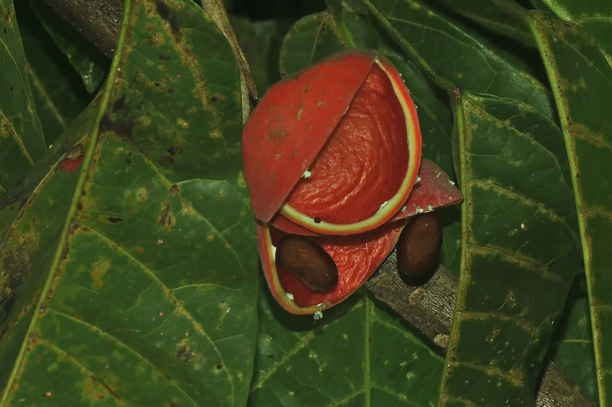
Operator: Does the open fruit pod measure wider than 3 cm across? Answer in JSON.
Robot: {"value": true}
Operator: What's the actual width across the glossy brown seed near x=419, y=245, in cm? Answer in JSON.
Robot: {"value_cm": 1.1}
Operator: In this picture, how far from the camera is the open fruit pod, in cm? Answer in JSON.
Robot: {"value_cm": 26.0}
